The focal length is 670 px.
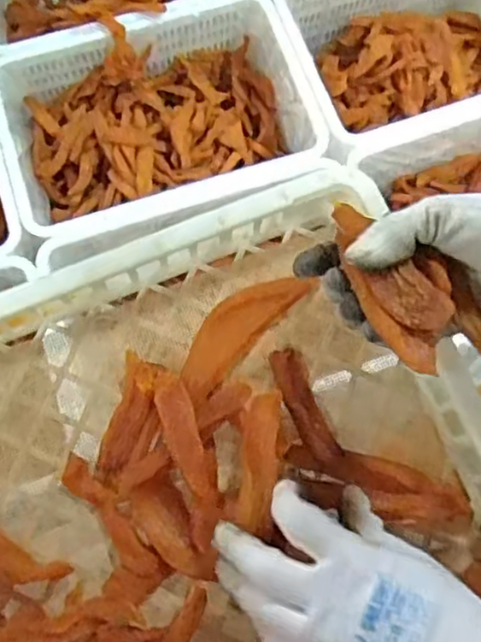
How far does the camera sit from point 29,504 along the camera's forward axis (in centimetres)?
44.6

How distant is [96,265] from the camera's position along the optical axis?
1.465ft

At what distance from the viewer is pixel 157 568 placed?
437 mm

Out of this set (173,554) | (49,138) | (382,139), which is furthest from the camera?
(49,138)

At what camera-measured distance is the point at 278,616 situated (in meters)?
0.380

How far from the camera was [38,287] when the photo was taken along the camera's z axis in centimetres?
44.6

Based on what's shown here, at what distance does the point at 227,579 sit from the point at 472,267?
232 millimetres

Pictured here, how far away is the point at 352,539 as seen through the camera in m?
0.385

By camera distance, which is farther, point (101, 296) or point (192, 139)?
point (192, 139)

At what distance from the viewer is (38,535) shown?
0.442 metres

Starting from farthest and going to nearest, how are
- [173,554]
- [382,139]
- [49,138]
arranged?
1. [49,138]
2. [382,139]
3. [173,554]

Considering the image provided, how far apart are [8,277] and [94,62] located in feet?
1.451

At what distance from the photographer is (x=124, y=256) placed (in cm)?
44.5

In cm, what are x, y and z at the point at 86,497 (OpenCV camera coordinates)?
(-10.0, 11.2, 44.6)

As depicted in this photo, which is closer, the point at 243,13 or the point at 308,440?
the point at 308,440

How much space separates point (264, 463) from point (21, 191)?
0.820 metres

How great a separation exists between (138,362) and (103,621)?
156 mm

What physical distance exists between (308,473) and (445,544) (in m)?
0.099

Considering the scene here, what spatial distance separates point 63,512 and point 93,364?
0.317ft

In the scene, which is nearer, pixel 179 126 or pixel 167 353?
pixel 167 353

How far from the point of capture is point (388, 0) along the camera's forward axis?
1337 mm

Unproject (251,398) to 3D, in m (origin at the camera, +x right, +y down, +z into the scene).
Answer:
(0.007, 0.050, 0.449)

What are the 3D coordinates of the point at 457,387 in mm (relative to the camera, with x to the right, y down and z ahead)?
(141, 42, 442)
